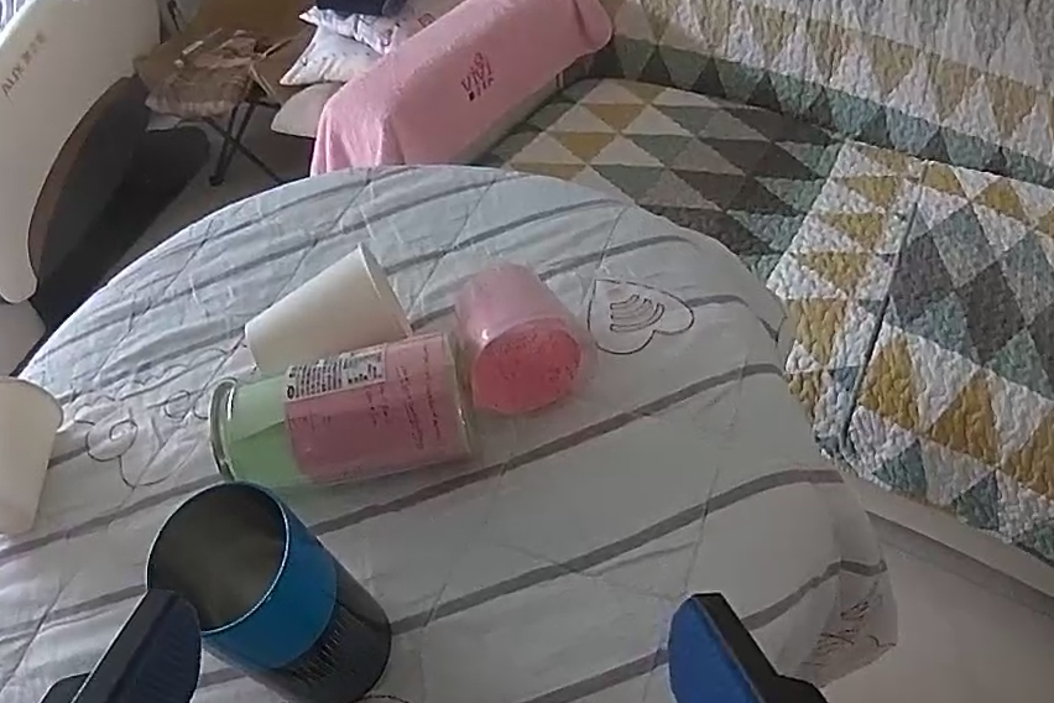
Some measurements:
Looking at this photo, which side of the white paper cup seen at <14, 417> holds the pink cup seen at <522, 339>, right or left? Format: JSON
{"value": "right"}
Which way in the image should the pink cup seen at <522, 339> be dragged so it ends up nearer the white paper cup seen at <14, 417>, left or right? Format: JSON
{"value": "left"}
